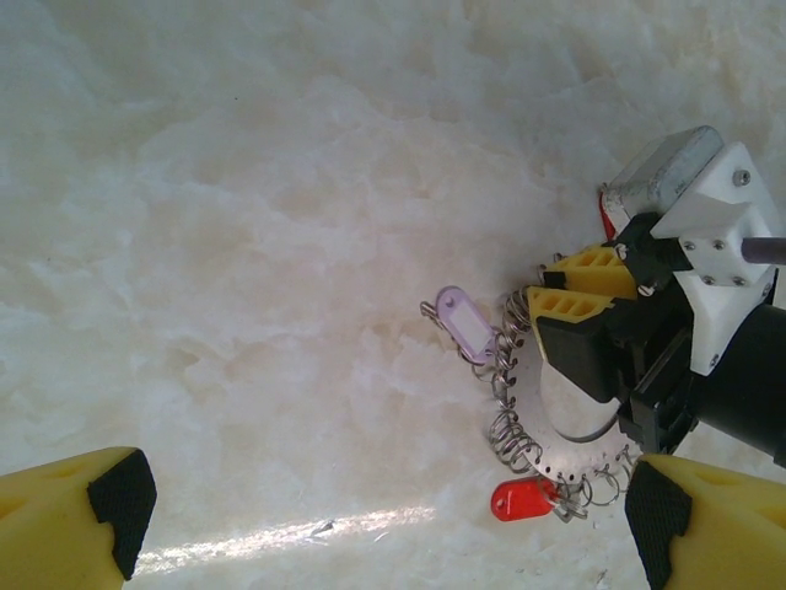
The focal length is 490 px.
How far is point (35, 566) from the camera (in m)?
0.066
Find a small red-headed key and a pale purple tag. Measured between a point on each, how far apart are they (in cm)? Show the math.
Small red-headed key: at (520, 498), depth ≈ 29.1 cm
Pale purple tag: at (459, 316), depth ≈ 27.1 cm
Difference across the image ≈ 11.8 cm
Depth difference = 29.1 − 27.1 = 2.0 cm
Total distance = √(difference across the image² + depth difference²) = √(11.8² + 2.0²) = 12.0 cm
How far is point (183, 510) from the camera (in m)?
0.210
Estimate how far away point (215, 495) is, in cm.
21.6
